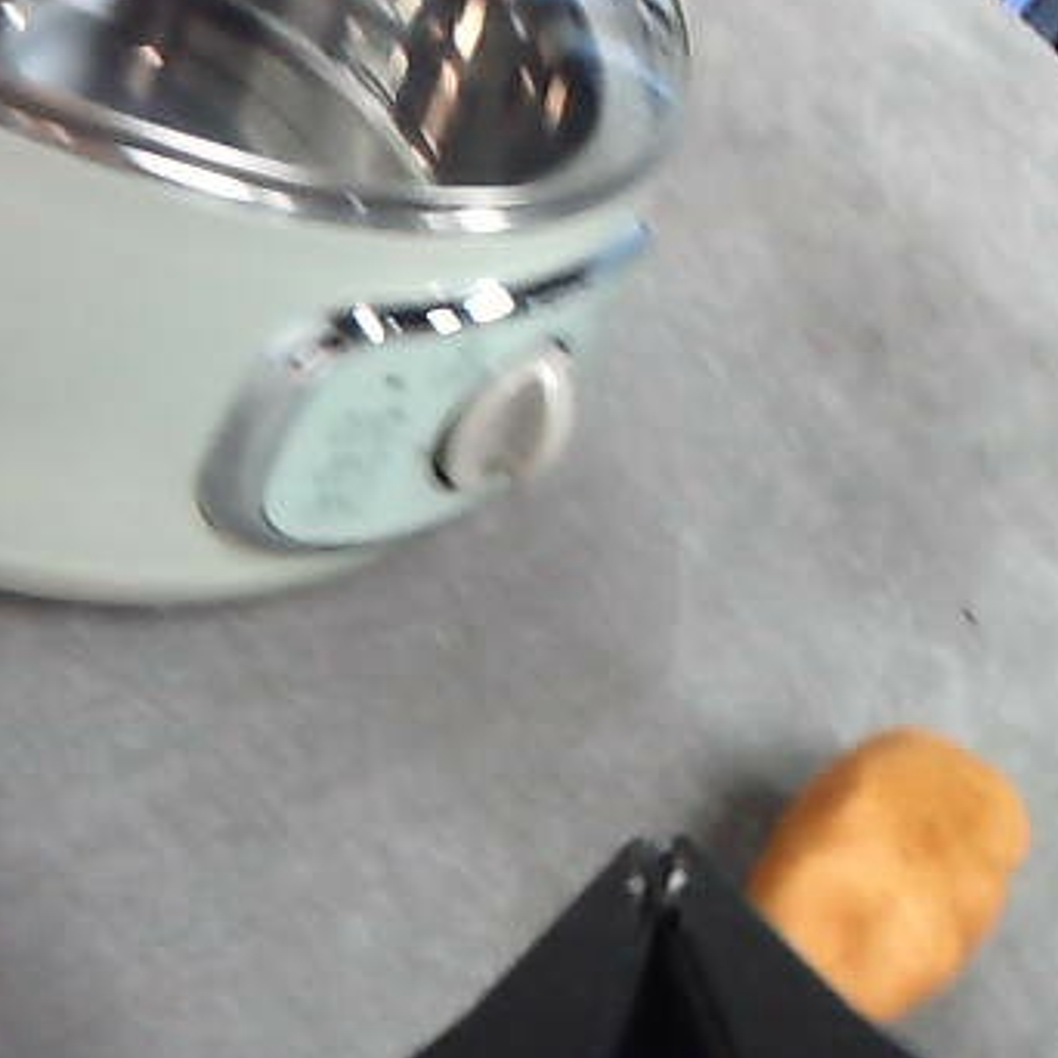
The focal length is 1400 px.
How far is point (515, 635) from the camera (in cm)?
39.6
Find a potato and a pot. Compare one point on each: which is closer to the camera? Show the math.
Potato: pixel (889, 867), depth ≈ 34.8 cm
Pot: pixel (106, 295), depth ≈ 24.5 cm
Comparison: 24.5 < 34.8
Answer: pot
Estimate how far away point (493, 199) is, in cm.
27.6
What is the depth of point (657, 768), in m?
0.392
